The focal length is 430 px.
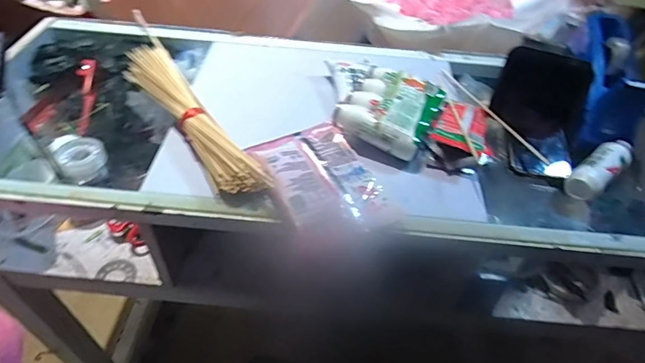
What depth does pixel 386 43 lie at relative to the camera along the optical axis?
99.0cm

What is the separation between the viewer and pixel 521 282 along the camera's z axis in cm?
61.9

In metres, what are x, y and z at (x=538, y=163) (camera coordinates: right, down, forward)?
(0.271, -0.023, 0.533)

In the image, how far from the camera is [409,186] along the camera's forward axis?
0.511m

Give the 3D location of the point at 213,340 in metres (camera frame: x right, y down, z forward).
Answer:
(-0.305, 0.442, 1.186)

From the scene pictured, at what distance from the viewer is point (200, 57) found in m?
0.702

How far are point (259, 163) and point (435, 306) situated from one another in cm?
30.7

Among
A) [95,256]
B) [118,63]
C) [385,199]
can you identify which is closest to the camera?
[385,199]

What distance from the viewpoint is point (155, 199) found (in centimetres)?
47.3

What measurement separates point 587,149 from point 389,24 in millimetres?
487

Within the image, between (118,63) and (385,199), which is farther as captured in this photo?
(118,63)

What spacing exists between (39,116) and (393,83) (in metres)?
0.561

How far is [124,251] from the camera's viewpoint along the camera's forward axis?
61.3cm

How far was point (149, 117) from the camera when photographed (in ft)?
2.184

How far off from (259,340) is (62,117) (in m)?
0.834

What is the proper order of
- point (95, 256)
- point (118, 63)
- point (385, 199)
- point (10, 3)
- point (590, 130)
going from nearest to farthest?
point (385, 199), point (590, 130), point (95, 256), point (118, 63), point (10, 3)

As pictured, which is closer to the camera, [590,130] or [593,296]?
[590,130]

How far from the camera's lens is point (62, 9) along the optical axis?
1342 mm

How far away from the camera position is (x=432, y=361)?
3.921 feet

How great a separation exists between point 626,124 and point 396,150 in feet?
1.098

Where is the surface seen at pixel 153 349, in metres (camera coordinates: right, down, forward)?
(-0.430, 0.427, 1.085)

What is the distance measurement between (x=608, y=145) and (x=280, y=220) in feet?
1.357
